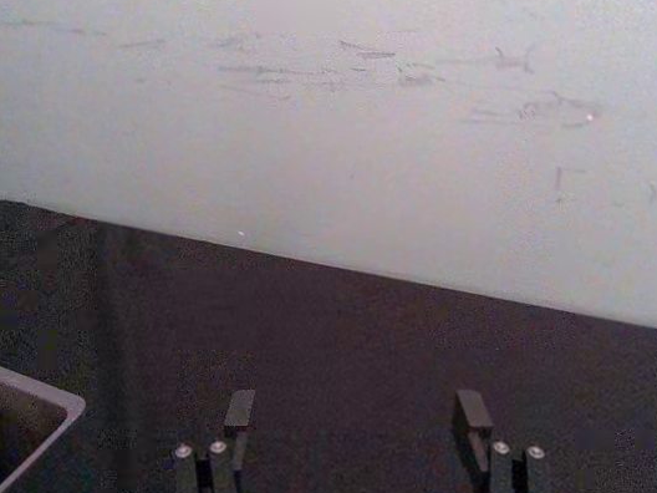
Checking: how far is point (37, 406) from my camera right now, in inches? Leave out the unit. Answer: 5.8
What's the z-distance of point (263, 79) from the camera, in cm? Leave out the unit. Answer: 37.7
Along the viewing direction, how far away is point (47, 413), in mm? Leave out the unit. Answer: 146
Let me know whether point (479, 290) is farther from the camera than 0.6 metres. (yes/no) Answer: no
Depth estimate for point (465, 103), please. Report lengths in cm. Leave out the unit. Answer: 34.3
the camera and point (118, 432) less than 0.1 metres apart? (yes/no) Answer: no
